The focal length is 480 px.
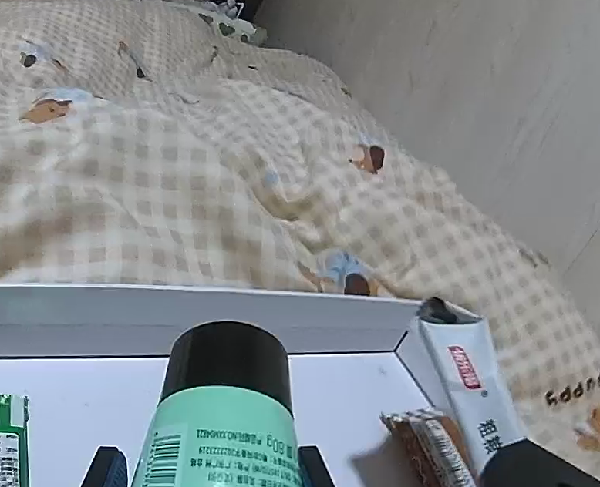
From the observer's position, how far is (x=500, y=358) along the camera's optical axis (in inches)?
10.93

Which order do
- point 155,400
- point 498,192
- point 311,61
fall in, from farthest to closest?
point 311,61 > point 498,192 > point 155,400

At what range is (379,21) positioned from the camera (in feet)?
3.293

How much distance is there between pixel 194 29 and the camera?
2.507ft

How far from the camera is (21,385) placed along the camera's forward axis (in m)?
0.148

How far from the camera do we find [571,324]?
0.946 feet

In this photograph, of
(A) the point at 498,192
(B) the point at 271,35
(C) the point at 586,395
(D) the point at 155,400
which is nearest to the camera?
(D) the point at 155,400

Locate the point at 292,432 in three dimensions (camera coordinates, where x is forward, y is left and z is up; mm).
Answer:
(103, 1, -43)

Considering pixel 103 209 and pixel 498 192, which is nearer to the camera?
pixel 103 209

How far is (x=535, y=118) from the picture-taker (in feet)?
2.232

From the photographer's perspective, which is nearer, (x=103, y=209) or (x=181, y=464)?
(x=181, y=464)

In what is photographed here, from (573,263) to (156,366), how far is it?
0.626 metres

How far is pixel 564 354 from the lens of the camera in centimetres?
27.2

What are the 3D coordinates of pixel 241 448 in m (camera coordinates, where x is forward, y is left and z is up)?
(0.088, 0.011, -0.041)

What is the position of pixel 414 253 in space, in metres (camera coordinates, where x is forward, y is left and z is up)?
(0.299, -0.074, -0.005)

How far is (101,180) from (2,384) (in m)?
0.100

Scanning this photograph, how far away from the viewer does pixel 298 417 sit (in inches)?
7.60

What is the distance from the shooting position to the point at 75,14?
543mm

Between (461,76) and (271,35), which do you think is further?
(271,35)

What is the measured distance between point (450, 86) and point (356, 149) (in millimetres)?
558

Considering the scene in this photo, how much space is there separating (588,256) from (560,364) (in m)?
0.409

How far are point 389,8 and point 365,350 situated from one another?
0.958 metres

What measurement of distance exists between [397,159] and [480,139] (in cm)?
46.5
